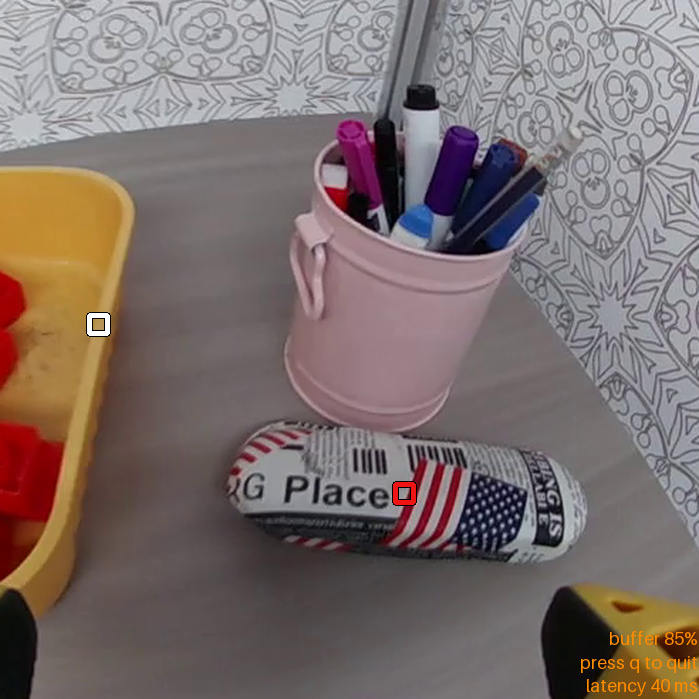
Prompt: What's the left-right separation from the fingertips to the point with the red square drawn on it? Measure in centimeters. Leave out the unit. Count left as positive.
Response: -3.8

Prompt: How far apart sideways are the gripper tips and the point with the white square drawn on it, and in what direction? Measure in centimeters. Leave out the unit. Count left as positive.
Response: 8.2

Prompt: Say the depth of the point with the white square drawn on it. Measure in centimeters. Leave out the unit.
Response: 22.8

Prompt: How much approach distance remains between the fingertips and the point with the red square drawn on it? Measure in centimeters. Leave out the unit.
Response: 11.6

